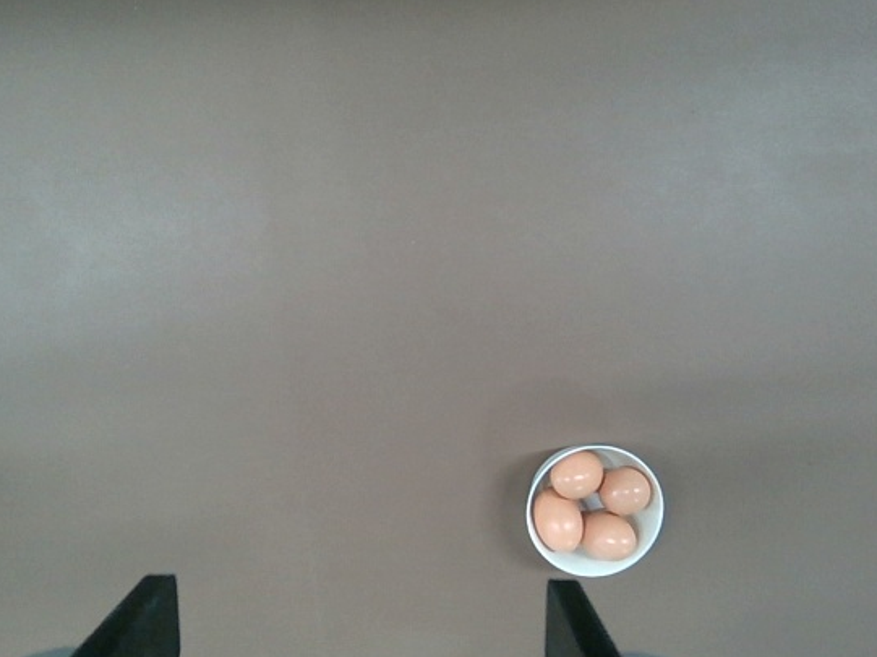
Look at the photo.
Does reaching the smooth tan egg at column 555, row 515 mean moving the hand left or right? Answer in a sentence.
Pretty sure it's right.
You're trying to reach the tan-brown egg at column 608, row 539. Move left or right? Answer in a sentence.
It's right for the tan-brown egg at column 608, row 539.
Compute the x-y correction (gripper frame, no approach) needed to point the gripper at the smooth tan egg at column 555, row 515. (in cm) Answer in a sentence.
Shift 14.1 cm right and 11.4 cm down.
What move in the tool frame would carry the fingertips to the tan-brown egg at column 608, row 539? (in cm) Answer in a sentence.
You'd move 18.1 cm right, 12.7 cm down and 34.5 cm forward.
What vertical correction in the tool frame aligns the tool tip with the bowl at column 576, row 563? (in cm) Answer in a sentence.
For the arm to point straight at the bowl at column 576, row 563, its up/down shift in gripper coordinates is 15.7 cm down.
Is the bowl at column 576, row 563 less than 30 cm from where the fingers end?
No
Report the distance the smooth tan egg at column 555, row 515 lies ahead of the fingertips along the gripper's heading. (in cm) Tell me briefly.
About 36.7 cm, forward only.
